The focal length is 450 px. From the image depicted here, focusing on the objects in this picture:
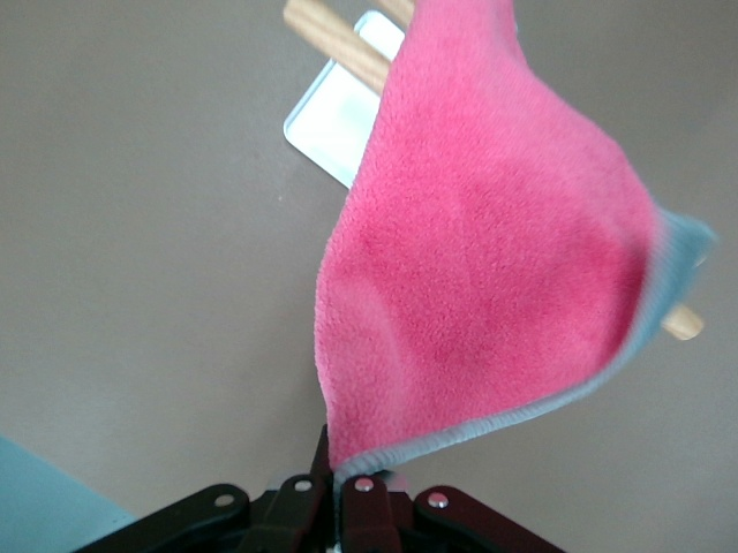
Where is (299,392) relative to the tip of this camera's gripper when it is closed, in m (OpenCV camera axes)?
(-0.051, 0.031, 0.211)

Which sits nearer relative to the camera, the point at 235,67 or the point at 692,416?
the point at 235,67

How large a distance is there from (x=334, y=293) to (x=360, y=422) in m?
0.04

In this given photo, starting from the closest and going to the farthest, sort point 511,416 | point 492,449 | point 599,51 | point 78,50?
point 511,416 < point 78,50 < point 599,51 < point 492,449

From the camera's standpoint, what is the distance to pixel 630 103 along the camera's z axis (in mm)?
355

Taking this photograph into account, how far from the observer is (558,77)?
0.35m

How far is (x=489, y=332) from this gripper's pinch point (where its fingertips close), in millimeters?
71

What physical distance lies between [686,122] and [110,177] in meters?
0.46

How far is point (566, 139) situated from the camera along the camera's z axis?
19.2 centimetres

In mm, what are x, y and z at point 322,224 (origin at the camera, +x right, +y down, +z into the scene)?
(-39, -45, 351)

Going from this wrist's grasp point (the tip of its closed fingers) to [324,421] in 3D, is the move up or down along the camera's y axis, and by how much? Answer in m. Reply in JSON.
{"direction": "down", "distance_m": 0.056}

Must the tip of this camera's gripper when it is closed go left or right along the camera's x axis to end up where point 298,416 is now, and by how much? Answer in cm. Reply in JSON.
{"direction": "left", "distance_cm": 5.3}

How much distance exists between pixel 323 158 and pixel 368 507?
0.28 m

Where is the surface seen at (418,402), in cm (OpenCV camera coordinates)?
(1.6, 4.2, 15.6)

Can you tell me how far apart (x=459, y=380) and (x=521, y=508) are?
31.8 cm

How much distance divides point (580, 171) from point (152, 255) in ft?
1.00

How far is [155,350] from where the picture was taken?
0.36 meters

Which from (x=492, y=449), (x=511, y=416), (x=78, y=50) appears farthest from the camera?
(x=492, y=449)

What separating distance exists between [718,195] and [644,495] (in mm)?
282

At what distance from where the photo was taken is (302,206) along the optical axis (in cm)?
34.8

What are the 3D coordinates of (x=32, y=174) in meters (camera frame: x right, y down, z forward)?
(-0.253, -0.080, 0.330)

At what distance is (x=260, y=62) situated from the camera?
0.33m

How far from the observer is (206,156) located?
13.29 inches

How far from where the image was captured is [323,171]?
34.3 cm

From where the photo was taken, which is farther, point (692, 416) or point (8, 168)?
point (692, 416)

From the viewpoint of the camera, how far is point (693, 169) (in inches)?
14.48

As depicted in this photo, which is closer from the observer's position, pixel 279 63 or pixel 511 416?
pixel 511 416
